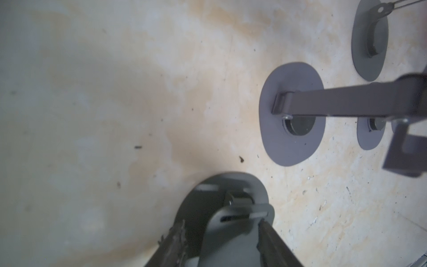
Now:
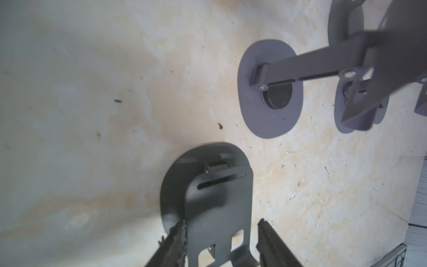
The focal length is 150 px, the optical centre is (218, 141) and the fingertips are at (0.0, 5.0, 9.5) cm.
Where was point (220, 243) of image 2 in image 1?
out of view
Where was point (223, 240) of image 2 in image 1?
out of view
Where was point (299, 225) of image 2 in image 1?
[320, 250]
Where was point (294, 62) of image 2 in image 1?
[326, 97]
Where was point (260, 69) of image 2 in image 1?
[283, 97]
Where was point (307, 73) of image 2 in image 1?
[344, 112]
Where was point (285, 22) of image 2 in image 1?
[308, 42]
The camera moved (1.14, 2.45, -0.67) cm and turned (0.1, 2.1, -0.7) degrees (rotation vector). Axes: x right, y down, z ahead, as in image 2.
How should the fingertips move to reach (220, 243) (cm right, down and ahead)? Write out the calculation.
Same point in image 1: out of view, so can't triangulate
Depth by eye ≈ 11.0 cm
Right of the camera ≈ 0.1 cm
Down from the camera ≈ 7.0 cm
From the fingertips = (right, down, depth) - fingertips = (0.1, 7.0, 11.0) - (0.0, 5.0, 9.5) = (0.1, 2.0, 1.5) cm
Between the fingers? no
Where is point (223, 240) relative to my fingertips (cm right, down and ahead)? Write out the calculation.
Same point in image 1: out of view, so can't triangulate
Depth by eye ≈ 11.2 cm
Right of the camera ≈ 0.3 cm
Down from the camera ≈ 6.9 cm
From the fingertips = (right, down, depth) - fingertips = (0.3, 6.9, 11.2) - (0.0, 5.0, 9.5) = (0.3, 1.9, 1.7) cm
Between the fingers? no
